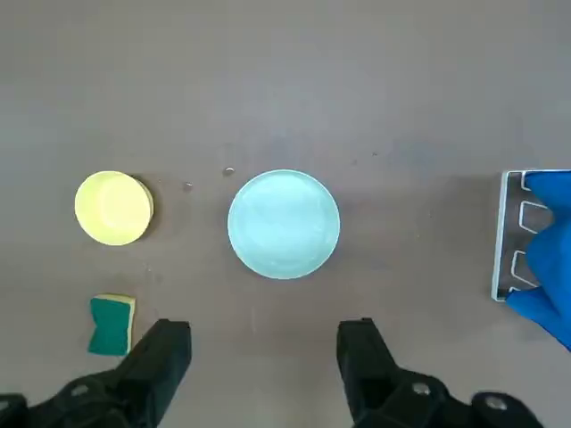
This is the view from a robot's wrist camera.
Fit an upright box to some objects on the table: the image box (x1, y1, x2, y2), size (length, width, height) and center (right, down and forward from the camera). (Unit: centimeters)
1. yellow cup: [75, 171, 153, 245]; [11.2, 11.1, 4.0]; [-27.7, -0.9, 56.6] cm

